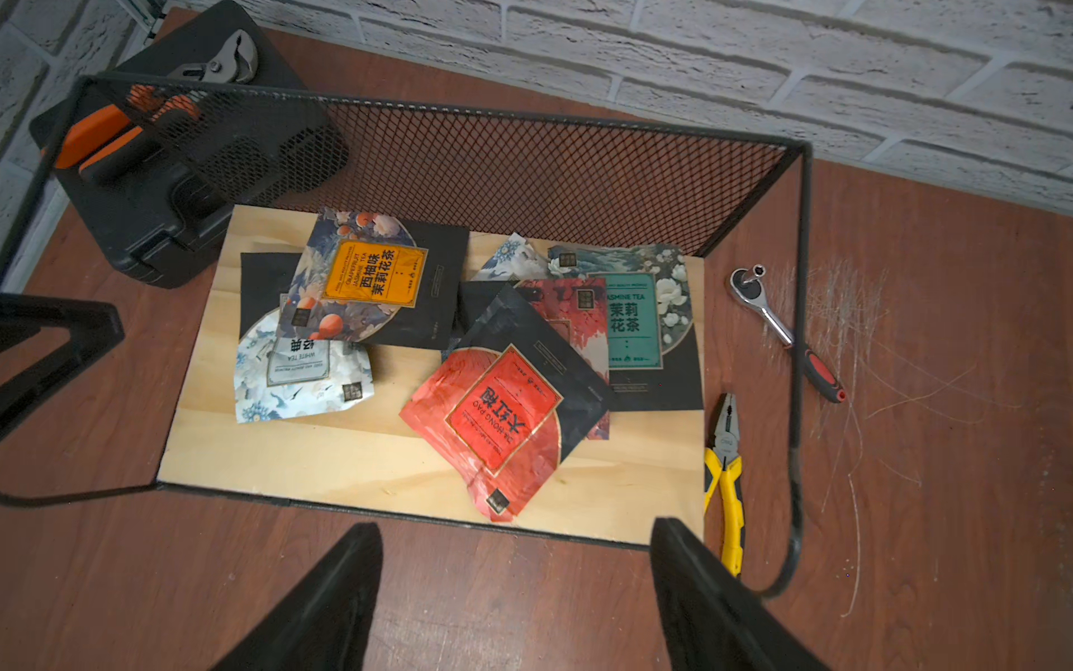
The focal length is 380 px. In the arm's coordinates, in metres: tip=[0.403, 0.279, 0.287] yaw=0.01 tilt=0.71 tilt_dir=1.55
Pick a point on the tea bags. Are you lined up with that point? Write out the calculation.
Tea bags: at (373, 279)
Going straight down, the gripper lands at: (519, 489)
Offset right in the image ≈ -0.085 m
Offset up in the image ≈ 0.106 m
Image right, in the arm's axes = (cos(yaw), sin(yaw)) = (cos(0.01), sin(0.01)) = (1.000, 0.010)
Image up, in the arm's axes = (-sin(yaw), cos(yaw)) = (-0.010, 1.000)
Move = offset right × image right + offset up × image up = -0.085 × (1.000, 0.010) + 0.106 × (-0.010, 1.000) = (-0.086, 0.105) m
Target = tip + move = (0.403, 0.279) + (-0.086, 0.105) = (0.317, 0.384) m
Distance to move = √((-0.086)² + 0.105²) = 0.136 m
Lined up (within 0.02 m)? 0.136 ≥ 0.02, so no
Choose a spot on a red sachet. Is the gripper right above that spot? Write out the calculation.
Red sachet: at (493, 419)
Going straight down, the gripper lands at: (519, 489)
Offset right in the image ≈ -0.014 m
Offset up in the image ≈ 0.033 m
Image right, in the arm's axes = (cos(yaw), sin(yaw)) = (cos(0.01), sin(0.01)) = (1.000, 0.010)
Image up, in the arm's axes = (-sin(yaw), cos(yaw)) = (-0.010, 1.000)
Move = offset right × image right + offset up × image up = -0.014 × (1.000, 0.010) + 0.033 × (-0.010, 1.000) = (-0.014, 0.033) m
Target = tip + move = (0.403, 0.279) + (-0.014, 0.033) = (0.389, 0.312) m
Distance to move = √((-0.014)² + 0.033²) = 0.036 m
Lined up (within 0.02 m)? 0.036 ≥ 0.02, so no
